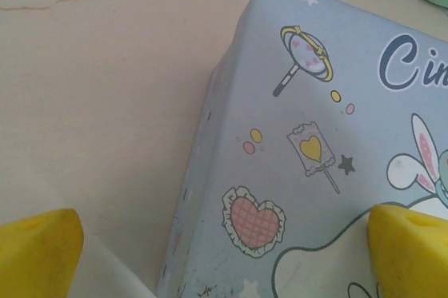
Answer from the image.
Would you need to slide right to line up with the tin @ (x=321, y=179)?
yes
